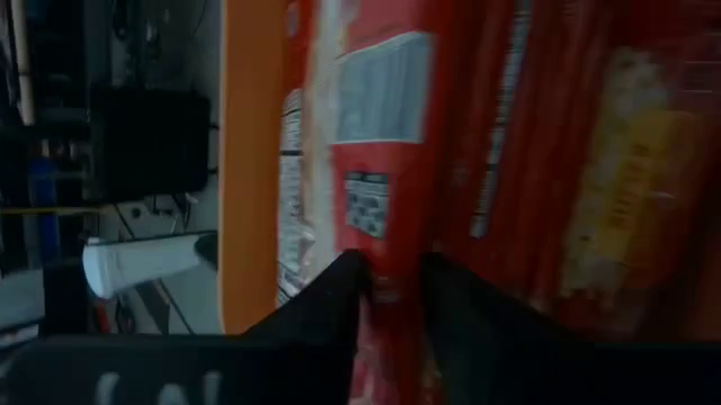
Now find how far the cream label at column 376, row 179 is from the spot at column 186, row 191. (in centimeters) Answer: Roughly 239.1 centimeters in a straight line.
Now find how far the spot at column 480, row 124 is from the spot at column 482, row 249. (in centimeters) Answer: Roughly 4.2 centimeters in a straight line.
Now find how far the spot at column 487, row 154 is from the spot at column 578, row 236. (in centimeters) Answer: Roughly 7.1 centimeters in a straight line.
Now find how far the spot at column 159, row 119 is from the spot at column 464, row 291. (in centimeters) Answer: Roughly 235.4 centimeters in a straight line.
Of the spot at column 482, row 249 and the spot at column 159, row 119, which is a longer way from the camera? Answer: I'd go with the spot at column 159, row 119.
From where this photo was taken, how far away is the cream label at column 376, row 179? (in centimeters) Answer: Maybe 10.1 centimeters.
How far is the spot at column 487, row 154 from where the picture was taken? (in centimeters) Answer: It's roughly 11.7 centimeters from the lens.
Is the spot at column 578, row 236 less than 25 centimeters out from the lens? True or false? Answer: true
